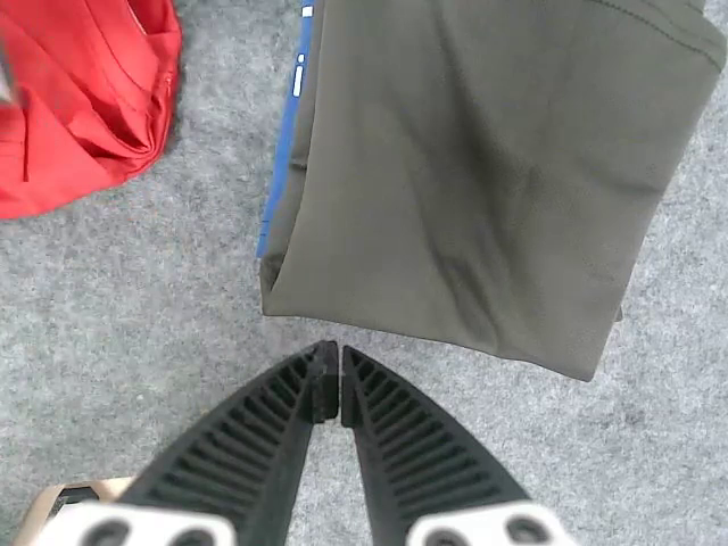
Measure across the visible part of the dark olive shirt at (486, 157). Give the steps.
Physical size ≈ 14.5 cm
Opposite edges: (294, 118), (663, 194)
Size in pixels = √((663 - 294)² + (194 - 118)²) = 377 px
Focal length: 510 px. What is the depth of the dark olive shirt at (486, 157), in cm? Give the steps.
Depth = focal length · physical size / size in pixels = 510 · 14.5 / 377 = 19.6 cm
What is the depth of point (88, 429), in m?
0.258
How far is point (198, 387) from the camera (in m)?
0.265
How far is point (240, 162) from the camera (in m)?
0.251
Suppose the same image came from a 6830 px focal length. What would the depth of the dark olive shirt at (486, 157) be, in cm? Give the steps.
Depth = focal length · physical size / size in pixels = 6830 · 14.5 / 377 = 262.7 cm
